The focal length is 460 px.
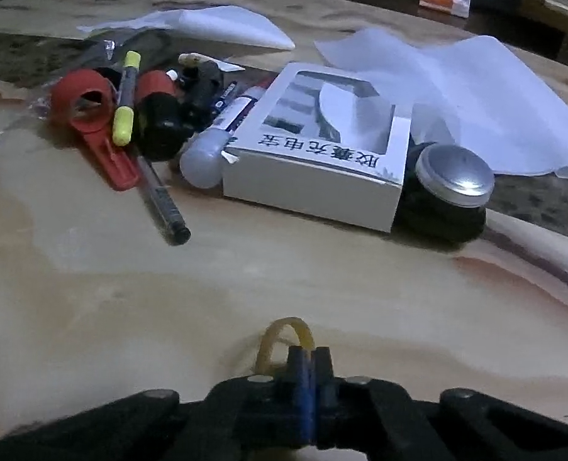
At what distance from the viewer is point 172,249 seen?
0.21m

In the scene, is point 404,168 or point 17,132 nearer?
point 404,168

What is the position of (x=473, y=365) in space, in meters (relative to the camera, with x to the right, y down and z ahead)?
(0.077, 0.055, 0.175)

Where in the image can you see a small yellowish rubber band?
[284, 336]

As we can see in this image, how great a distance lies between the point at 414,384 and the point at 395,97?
173 mm

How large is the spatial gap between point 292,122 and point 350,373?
136 millimetres

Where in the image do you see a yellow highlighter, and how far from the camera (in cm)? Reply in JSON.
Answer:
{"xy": [127, 100], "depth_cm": 27.3}

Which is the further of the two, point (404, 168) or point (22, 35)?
point (22, 35)

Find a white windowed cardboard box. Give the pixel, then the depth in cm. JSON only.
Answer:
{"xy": [319, 151], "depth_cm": 22.0}

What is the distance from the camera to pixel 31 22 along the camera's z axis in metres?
0.48

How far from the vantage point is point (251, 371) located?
0.17 meters

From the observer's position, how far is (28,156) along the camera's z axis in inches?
10.39

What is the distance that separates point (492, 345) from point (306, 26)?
1.289 ft

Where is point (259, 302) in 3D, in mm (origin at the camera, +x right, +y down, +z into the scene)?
(-10, 30, 193)

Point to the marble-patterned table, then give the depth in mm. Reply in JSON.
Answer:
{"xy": [58, 276], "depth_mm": 195}

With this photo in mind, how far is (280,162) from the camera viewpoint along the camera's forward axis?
218mm

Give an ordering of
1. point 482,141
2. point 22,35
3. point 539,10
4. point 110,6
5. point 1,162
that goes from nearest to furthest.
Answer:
point 1,162, point 482,141, point 22,35, point 110,6, point 539,10

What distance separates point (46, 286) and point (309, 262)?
0.12 m

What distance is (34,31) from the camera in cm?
45.1

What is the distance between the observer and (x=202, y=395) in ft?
0.52

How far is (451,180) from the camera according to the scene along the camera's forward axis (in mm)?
205
